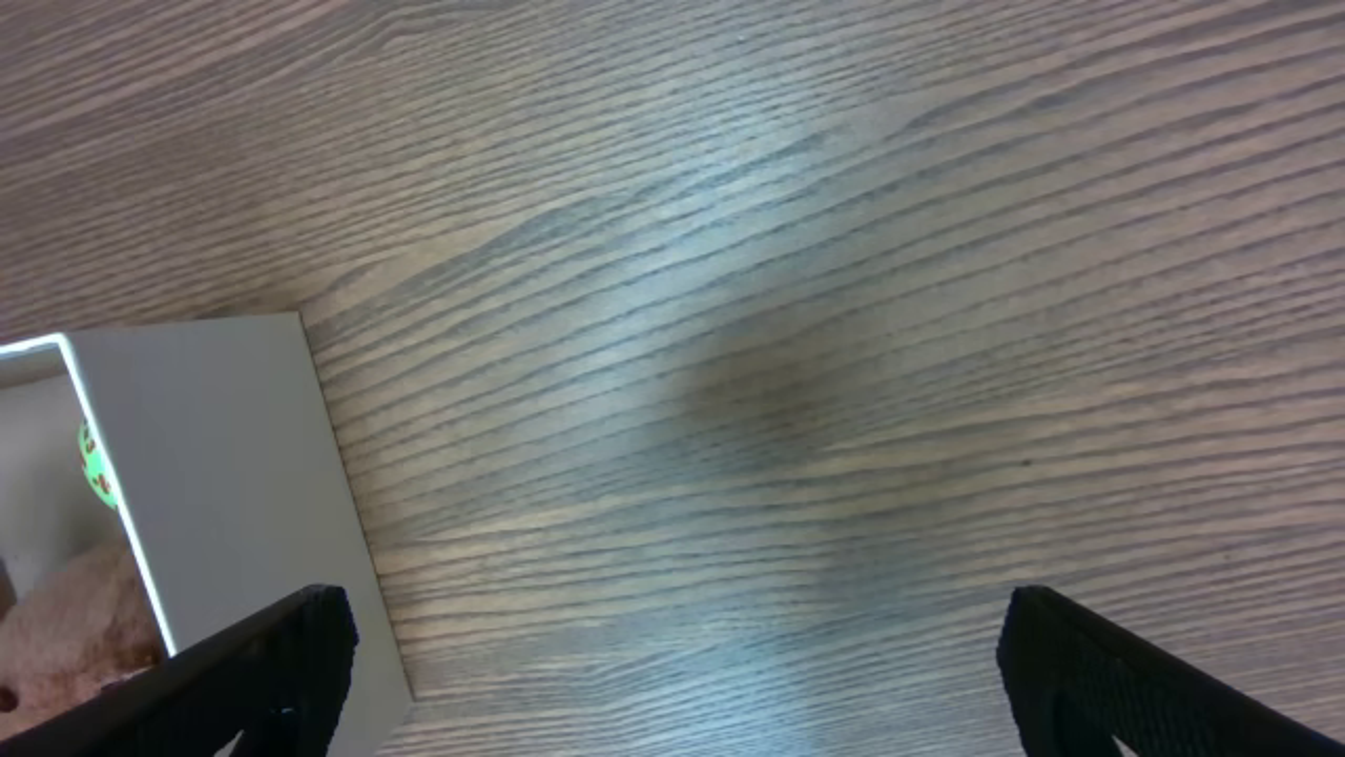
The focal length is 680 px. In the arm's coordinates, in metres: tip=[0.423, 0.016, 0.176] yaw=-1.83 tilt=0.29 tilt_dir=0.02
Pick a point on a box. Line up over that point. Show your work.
Box: at (198, 392)
Where the gripper would land: (705, 396)
Gap right in the image ≈ -0.169 m
Gap up in the image ≈ 0.008 m
Image right, in the arm's axes = (cos(yaw), sin(yaw)) = (cos(-1.83), sin(-1.83)) = (-0.256, -0.967)
Image up, in the arm's axes = (-sin(yaw), cos(yaw)) = (0.967, -0.256)
Move = gap right × image right + gap up × image up = -0.169 × (-0.256, -0.967) + 0.008 × (0.967, -0.256) = (0.051, 0.161) m
Target = tip + move = (0.423, 0.016) + (0.051, 0.161) = (0.474, 0.177) m
Length of the move = √(0.051² + 0.161²) = 0.169 m
Lined up to begin with (within 0.02 m)? 0.169 ≥ 0.02, so no
